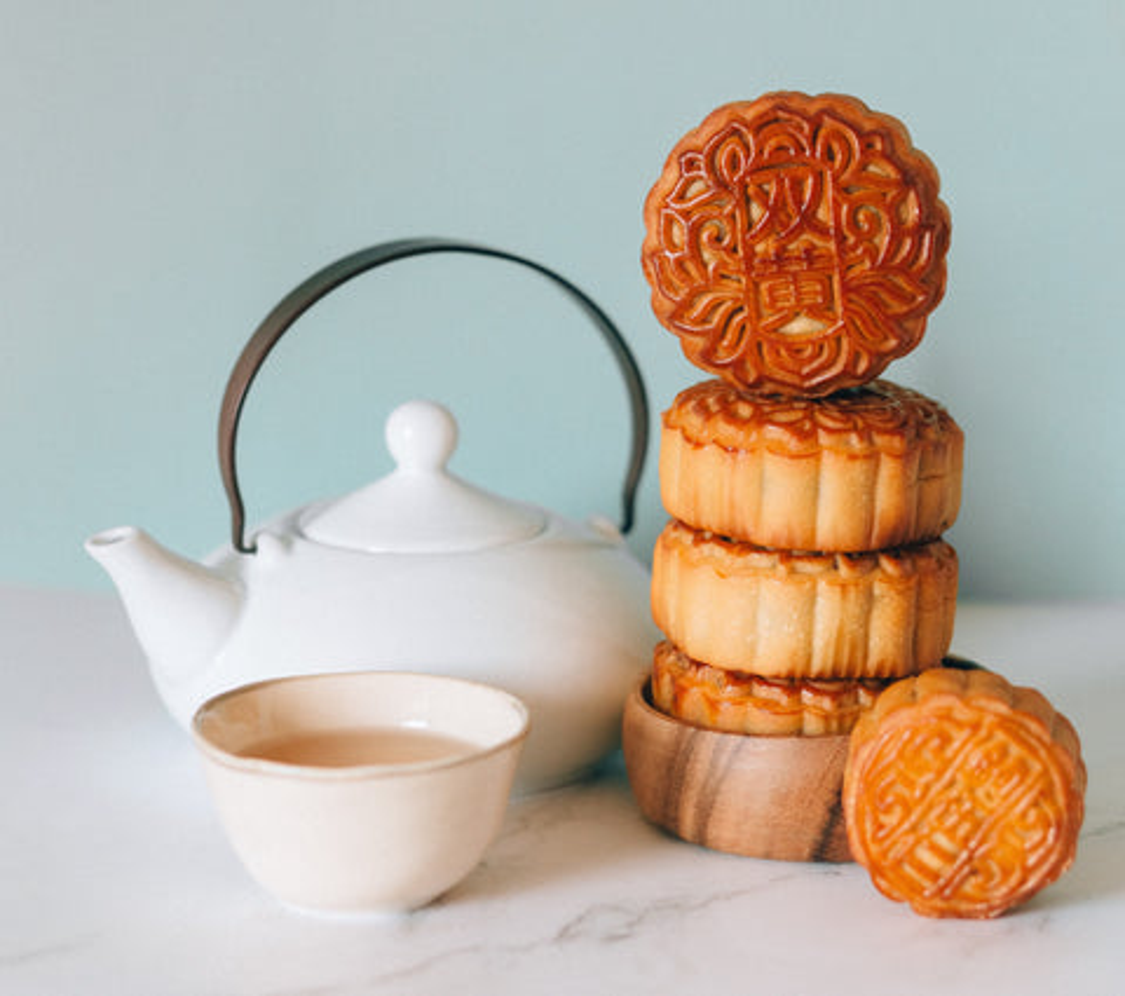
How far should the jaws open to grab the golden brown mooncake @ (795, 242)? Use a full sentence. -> The golden brown mooncake @ (795, 242) is approximately 81 millimeters in width.
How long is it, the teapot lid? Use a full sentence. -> In the real world, the longest dimension of the teapot lid is about 71 millimeters.
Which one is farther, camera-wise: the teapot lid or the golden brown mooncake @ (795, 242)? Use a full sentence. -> Between the golden brown mooncake @ (795, 242) and the teapot lid, the one that lies farther from the camera is the teapot lid.
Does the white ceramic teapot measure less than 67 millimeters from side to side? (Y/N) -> N
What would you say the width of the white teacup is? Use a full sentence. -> The true width of the white teacup is 74 millimeters.
